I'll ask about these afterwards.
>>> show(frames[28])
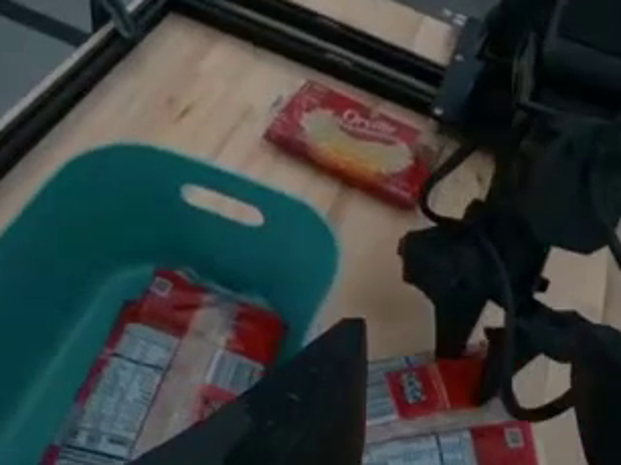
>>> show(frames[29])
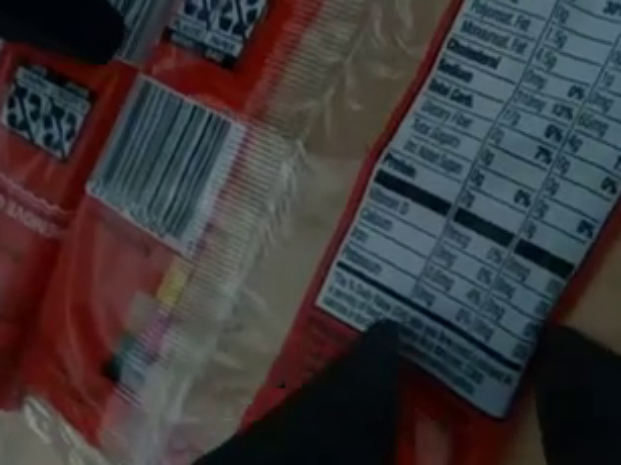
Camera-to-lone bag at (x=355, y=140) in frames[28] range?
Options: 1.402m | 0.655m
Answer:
0.655m
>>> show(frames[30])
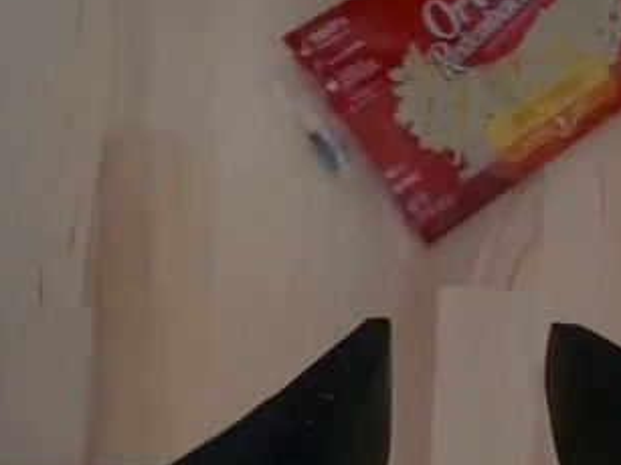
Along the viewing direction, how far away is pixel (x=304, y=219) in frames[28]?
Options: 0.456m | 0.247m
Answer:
0.456m
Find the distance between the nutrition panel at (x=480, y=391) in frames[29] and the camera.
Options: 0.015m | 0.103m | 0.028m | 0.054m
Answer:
0.103m
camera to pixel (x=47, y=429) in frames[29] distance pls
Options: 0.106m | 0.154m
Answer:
0.154m
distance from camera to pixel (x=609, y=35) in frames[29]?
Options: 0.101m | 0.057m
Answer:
0.101m
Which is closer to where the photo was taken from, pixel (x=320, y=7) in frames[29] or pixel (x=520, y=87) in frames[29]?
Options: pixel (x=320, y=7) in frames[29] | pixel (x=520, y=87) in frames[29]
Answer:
pixel (x=520, y=87) in frames[29]
